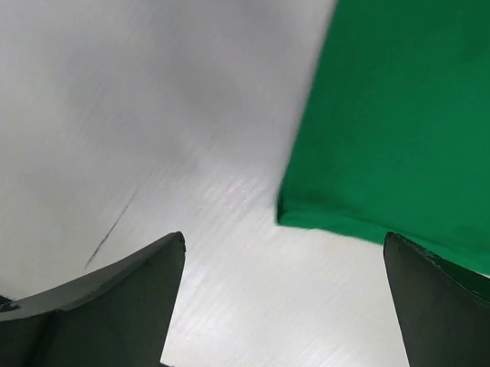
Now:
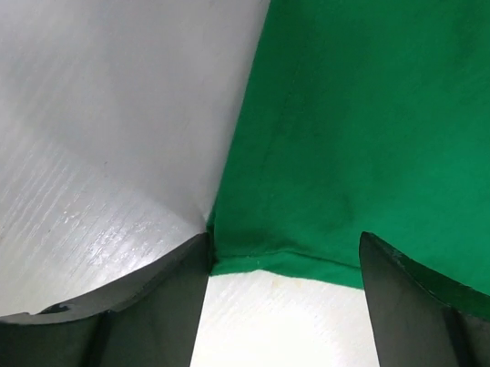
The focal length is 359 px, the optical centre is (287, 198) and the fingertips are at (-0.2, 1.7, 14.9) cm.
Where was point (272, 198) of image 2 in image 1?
[331, 165]
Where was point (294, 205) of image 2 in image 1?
[348, 172]
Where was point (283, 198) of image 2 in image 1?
[340, 166]
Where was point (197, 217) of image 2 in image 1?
[274, 180]
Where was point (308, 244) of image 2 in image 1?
[359, 208]
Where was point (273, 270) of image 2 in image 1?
[330, 229]
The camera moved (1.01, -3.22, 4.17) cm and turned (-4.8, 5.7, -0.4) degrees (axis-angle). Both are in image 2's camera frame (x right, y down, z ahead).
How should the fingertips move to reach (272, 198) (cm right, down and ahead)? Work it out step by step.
Same point in image 1: (331, 165)
Lens distortion: small
With the camera's turn undone = (331, 165) rotated by (4.8, -5.7, 0.4) degrees = (296, 135)
Parallax in y = 135 - 198 = -63 px
Pixels from centre = 135 - 198 = -63 px
Depth = (focal length * move down - pixels from centre * move ahead) / parallax = (359 * (-3.22) - (-63) * 4.17) / (-63) = (-1155.98 - (-262.71)) / (-63) = -893.27 / (-63) = 14.2 cm
Right of the camera = (x - centre x) * depth / focal length = (272 - 287) * 14.2 / 359 = -0.6 cm
Down from the camera = (y - centre y) * depth / focal length = (198 - 198) * 14.2 / 359 = 0.0 cm
Offset = (right, down, depth) - fingertips = (-0.6, 0.0, 14.2) - (-0.2, 1.7, 14.9) = (-0.4, -1.7, -0.7) cm
Between the fingers? maybe
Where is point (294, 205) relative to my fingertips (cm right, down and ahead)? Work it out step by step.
Same point in image 1: (348, 172)
Lens distortion: small
With the camera's turn undone = (348, 172) rotated by (4.8, -5.7, 0.4) degrees = (312, 142)
Parallax in y = 142 - 205 = -63 px
Pixels from centre = 142 - 198 = -56 px
Depth = (focal length * move down - pixels from centre * move ahead) / parallax = (359 * (-3.22) - (-56) * 4.17) / (-63) = (-1155.98 - (-233.52)) / (-63) = -922.46 / (-63) = 14.6 cm
Right of the camera = (x - centre x) * depth / focal length = (294 - 287) * 14.6 / 359 = 0.3 cm
Down from the camera = (y - centre y) * depth / focal length = (205 - 198) * 14.6 / 359 = 0.3 cm
Offset = (right, down, depth) - fingertips = (0.3, 0.3, 14.6) - (-0.2, 1.7, 14.9) = (0.5, -1.4, -0.3) cm
Between the fingers? maybe
